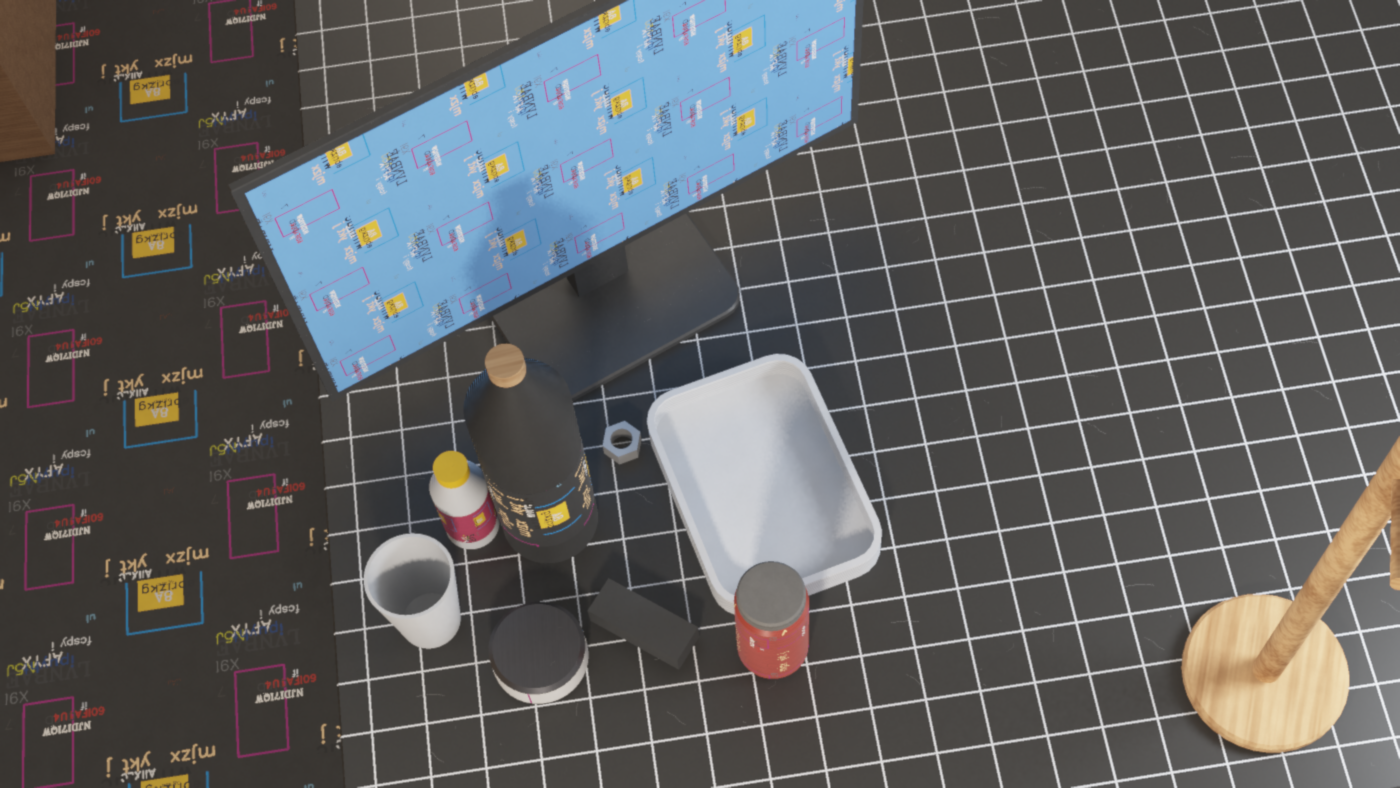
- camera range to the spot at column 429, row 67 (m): 2.01
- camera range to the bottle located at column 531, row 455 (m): 1.55
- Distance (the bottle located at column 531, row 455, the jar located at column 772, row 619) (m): 0.24
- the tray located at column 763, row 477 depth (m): 1.78
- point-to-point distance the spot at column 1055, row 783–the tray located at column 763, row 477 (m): 0.38
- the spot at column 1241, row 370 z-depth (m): 1.81
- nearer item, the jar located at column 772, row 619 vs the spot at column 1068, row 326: jar located at column 772, row 619
